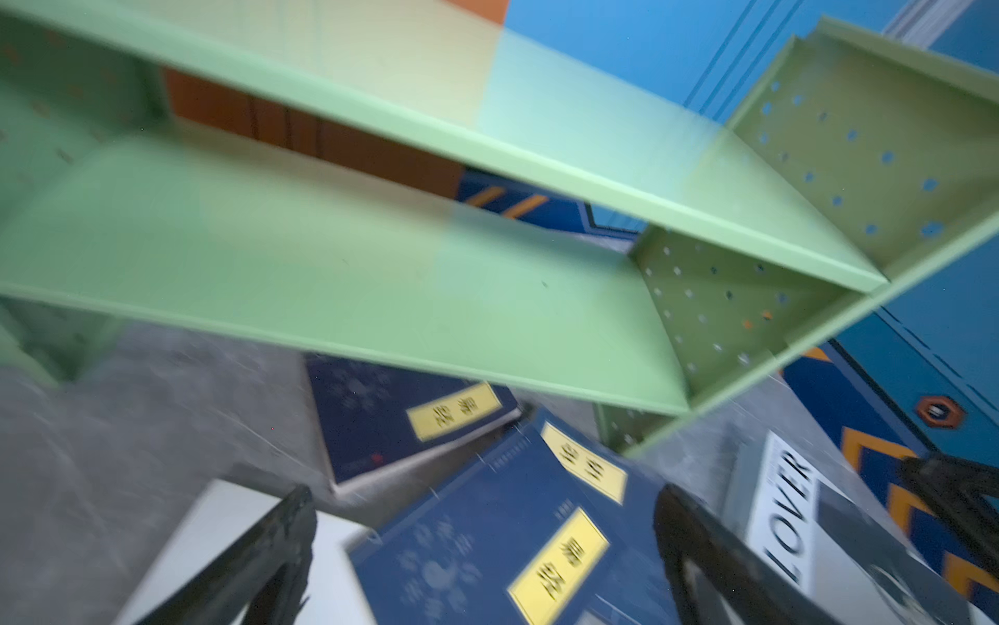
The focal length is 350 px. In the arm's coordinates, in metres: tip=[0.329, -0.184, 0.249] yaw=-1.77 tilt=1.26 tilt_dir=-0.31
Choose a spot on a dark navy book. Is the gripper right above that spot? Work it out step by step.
Dark navy book: at (393, 415)
Where the gripper would land: (381, 607)
Error right in the image ~ -0.013 m, after correcting for the viewing angle (in raw pixels, the point is right of the landing spot)
Error up in the image ~ 0.135 m
Image right, in the arm's axes = (cos(yaw), sin(yaw)) = (cos(-1.77), sin(-1.77)) = (-0.198, -0.980)
Image up, in the arm's axes = (-sin(yaw), cos(yaw)) = (0.980, -0.198)
Move = error right * image right + error up * image up = -0.013 * (-0.198, -0.980) + 0.135 * (0.980, -0.198) = (0.135, -0.014) m
Goal = tip + move = (0.329, -0.184) + (0.135, -0.014) = (0.464, -0.198) m
Length of the move = sqrt(0.135**2 + (-0.014)**2) = 0.136 m
Lined up (within 0.02 m)? 0.136 >= 0.02, so no
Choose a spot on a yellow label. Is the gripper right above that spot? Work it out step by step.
Yellow label: at (546, 584)
Where the gripper would land: (381, 607)
Error right in the image ~ 0.117 m
Error up in the image ~ 0.015 m
Image right, in the arm's axes = (cos(yaw), sin(yaw)) = (cos(-1.77), sin(-1.77)) = (-0.198, -0.980)
Image up, in the arm's axes = (-sin(yaw), cos(yaw)) = (0.980, -0.198)
Move = error right * image right + error up * image up = 0.117 * (-0.198, -0.980) + 0.015 * (0.980, -0.198) = (-0.008, -0.118) m
Goal = tip + move = (0.329, -0.184) + (-0.008, -0.118) = (0.321, -0.302) m
Length of the move = sqrt((-0.008)**2 + (-0.118)**2) = 0.118 m
Lined up (within 0.02 m)? 0.118 >= 0.02, so no
